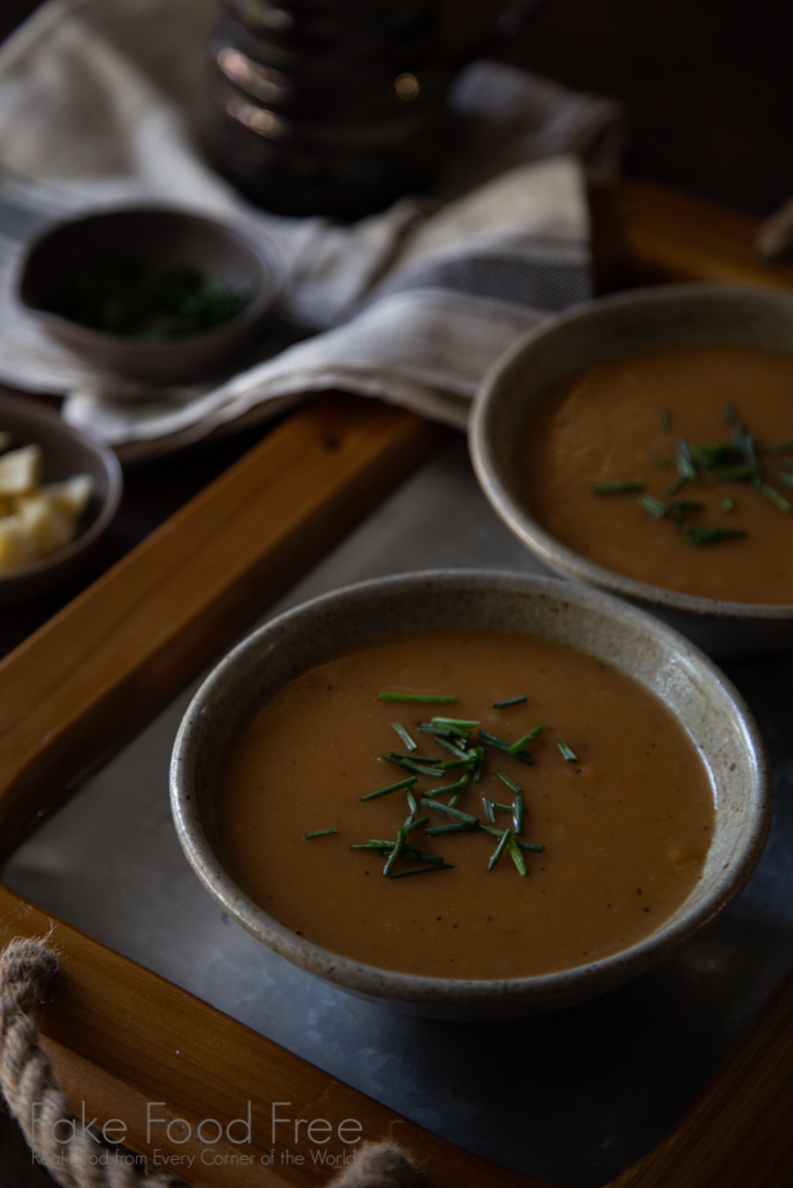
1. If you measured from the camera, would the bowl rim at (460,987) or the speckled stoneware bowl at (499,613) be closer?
The bowl rim.
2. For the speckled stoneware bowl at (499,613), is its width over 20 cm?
No.
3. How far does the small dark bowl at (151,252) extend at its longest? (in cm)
About 10.3 cm.
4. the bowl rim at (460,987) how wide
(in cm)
About 15.0 cm.
